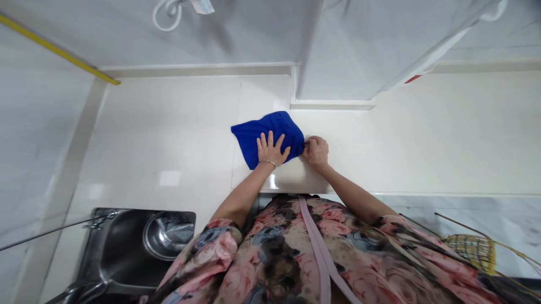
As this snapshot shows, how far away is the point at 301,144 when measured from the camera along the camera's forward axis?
1.590ft

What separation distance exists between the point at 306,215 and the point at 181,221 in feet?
2.12

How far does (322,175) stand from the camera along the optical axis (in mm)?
413

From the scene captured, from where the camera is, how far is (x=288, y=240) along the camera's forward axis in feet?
0.68

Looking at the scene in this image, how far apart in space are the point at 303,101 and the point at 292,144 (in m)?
0.20

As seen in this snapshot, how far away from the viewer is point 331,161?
0.68 m

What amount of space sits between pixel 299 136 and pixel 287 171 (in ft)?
0.54

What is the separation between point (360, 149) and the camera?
622mm

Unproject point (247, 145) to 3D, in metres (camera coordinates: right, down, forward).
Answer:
(-0.096, -0.028, 0.485)

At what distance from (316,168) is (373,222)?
209mm

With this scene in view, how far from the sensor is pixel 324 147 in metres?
0.45

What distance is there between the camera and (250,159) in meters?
0.48

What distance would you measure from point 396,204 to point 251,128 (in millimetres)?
1595

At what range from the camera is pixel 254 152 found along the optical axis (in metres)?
0.48

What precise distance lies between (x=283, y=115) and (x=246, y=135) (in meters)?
0.17

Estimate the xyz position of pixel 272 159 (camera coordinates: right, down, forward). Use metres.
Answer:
(-0.007, 0.034, 0.440)

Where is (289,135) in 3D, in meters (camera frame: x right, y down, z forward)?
(0.051, -0.077, 0.486)

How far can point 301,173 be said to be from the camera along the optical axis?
468mm
